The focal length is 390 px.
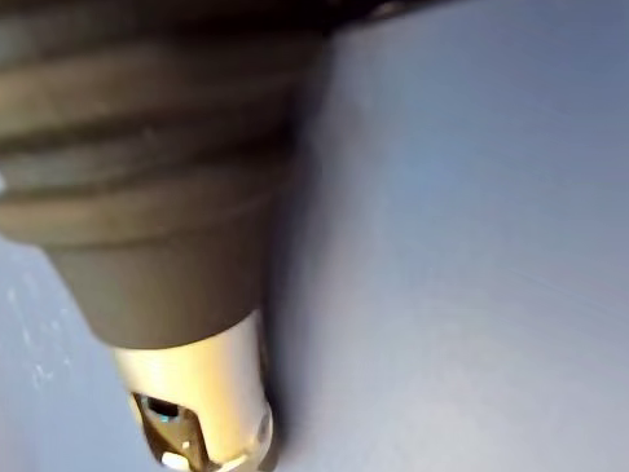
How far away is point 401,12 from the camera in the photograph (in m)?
0.099

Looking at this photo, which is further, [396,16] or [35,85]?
[396,16]

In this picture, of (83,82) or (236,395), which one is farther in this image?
(236,395)

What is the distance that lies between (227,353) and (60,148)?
0.051m

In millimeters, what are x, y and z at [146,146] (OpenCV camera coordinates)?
(-27, -14, 63)

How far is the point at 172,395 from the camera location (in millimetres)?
85

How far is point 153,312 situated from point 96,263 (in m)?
0.014

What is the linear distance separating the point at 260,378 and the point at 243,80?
70mm

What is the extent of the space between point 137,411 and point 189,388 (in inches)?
0.79

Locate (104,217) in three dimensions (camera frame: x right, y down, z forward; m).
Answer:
(-0.036, -0.003, 0.066)

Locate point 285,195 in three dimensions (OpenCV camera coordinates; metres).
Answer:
(-0.009, -0.011, 0.115)

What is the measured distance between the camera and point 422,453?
0.145 m

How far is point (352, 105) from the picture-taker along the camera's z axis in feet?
0.346

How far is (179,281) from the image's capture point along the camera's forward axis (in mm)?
74

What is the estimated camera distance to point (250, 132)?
0.235ft

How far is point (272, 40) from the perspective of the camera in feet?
0.222

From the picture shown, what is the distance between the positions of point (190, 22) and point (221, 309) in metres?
0.051

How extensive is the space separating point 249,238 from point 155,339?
0.094 feet

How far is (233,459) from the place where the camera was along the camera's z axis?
9.7 cm

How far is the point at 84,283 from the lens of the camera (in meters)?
0.075
